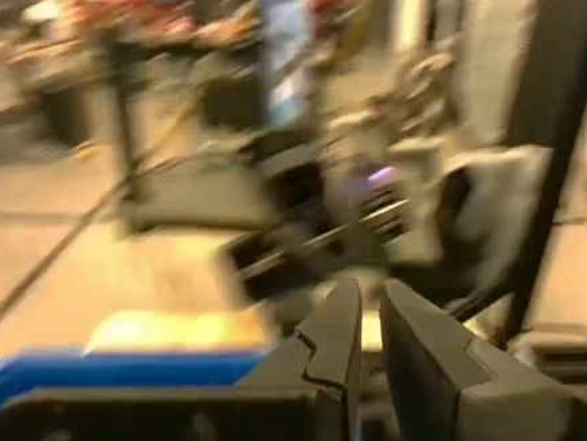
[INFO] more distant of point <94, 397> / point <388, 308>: point <388, 308>
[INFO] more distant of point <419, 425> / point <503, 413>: point <419, 425>
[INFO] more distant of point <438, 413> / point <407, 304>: point <407, 304>
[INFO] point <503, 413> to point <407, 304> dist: 4.4 centimetres
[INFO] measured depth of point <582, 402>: 3.3 centimetres
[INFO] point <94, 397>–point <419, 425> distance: 5.5 centimetres
